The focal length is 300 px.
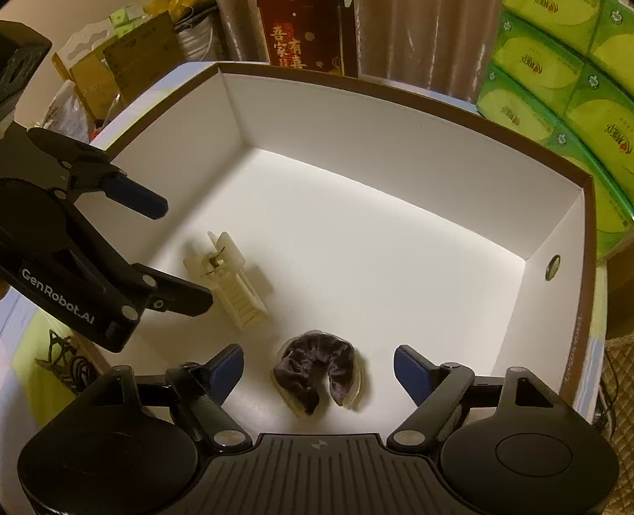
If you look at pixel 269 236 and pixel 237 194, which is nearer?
pixel 269 236

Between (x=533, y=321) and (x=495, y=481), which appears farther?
(x=533, y=321)

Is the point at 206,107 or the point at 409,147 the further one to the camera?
the point at 206,107

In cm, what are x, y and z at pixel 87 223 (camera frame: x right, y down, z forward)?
(-10.1, -1.7, 10.7)

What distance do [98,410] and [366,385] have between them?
18.6 centimetres

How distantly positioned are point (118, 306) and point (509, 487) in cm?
12.5

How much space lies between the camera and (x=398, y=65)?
113.9 centimetres

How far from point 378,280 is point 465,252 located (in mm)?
85

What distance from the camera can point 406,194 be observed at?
0.273 meters

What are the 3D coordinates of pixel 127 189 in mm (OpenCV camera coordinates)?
(-134, -50, 184)

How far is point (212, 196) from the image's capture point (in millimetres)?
316

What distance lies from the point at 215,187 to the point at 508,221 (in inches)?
11.60

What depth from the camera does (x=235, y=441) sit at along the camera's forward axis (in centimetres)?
5.4

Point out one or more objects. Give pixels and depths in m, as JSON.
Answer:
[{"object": "scrunchie", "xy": [318, 372], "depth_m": 0.194}, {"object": "box", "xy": [402, 128], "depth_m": 0.214}]

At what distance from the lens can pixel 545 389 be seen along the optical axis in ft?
0.220

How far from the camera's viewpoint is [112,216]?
23.2 cm

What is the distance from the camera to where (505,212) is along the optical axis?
0.705 feet

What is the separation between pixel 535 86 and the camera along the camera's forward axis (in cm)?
23.5
